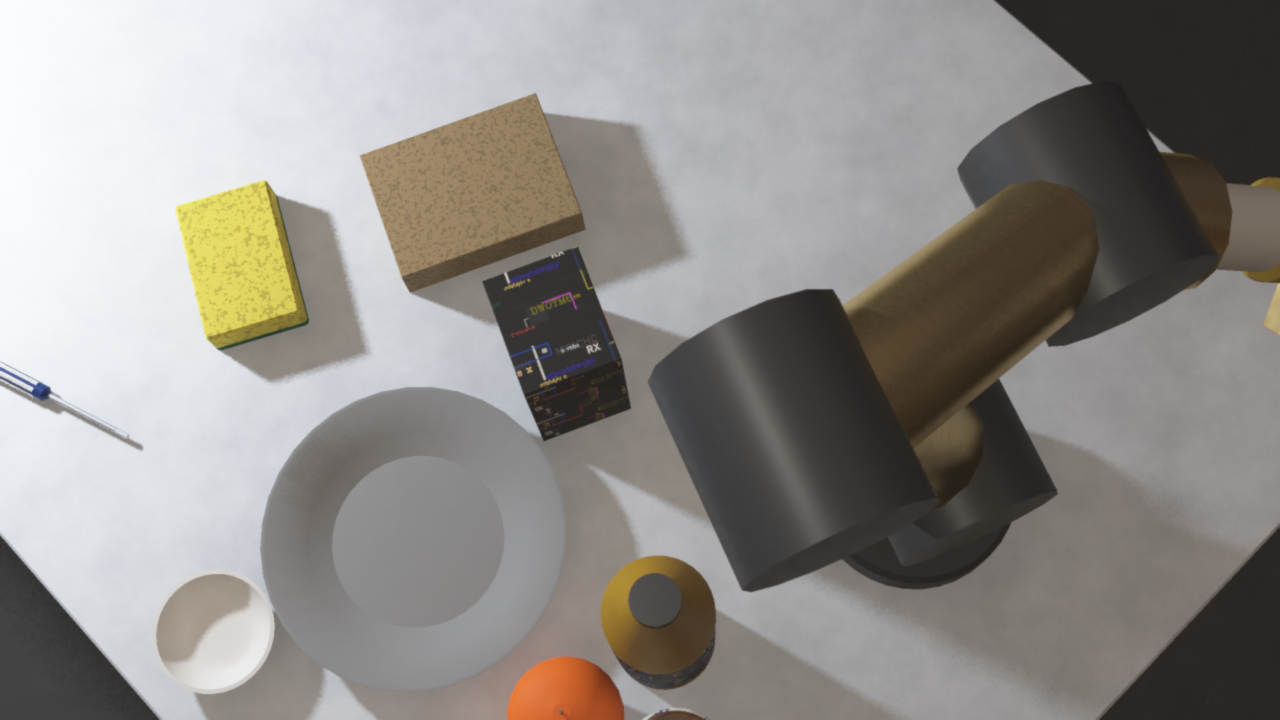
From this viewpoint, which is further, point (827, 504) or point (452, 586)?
point (452, 586)

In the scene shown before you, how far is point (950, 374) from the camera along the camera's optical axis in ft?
2.62

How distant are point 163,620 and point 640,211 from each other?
1.438ft

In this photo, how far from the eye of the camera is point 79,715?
175.9cm

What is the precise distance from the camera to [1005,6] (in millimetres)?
1943

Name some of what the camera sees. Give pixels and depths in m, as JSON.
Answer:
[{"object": "plate", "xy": [413, 539], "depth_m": 1.128}, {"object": "box", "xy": [559, 343], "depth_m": 1.034}]

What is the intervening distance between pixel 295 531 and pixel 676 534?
261 mm

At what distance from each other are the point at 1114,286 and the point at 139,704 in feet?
4.14

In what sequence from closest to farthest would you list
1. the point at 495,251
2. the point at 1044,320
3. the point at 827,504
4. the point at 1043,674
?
the point at 827,504 → the point at 1044,320 → the point at 1043,674 → the point at 495,251

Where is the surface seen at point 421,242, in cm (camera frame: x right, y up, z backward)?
(-15.4, 8.3, -115.5)

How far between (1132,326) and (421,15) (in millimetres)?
572

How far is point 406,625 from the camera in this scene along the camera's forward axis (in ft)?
3.65

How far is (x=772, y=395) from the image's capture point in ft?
2.44

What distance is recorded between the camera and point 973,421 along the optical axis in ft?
3.05

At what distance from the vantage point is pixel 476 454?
3.733 feet

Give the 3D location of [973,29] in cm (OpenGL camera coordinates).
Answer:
(24.9, 24.6, -122.0)

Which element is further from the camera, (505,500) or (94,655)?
(94,655)

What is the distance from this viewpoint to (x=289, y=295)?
115.4 centimetres
